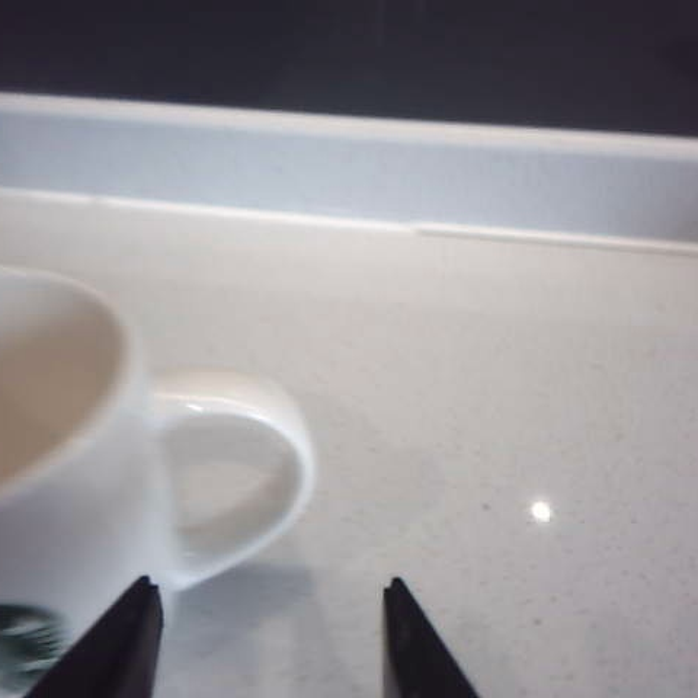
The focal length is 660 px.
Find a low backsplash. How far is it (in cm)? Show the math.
Position in the image: (329, 162)
Edge pixels: (325, 218), (333, 118)
Size in pixels = √((333 − 325)² + (218 − 118)²) = 100 px
Real size ≈ 5.6 cm
Distance from the camera = focal length × real size / size in pixels = 660 × 5.6 / 100 = 37.0 cm
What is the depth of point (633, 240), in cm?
36.3
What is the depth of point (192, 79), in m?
0.365
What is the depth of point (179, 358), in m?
0.288
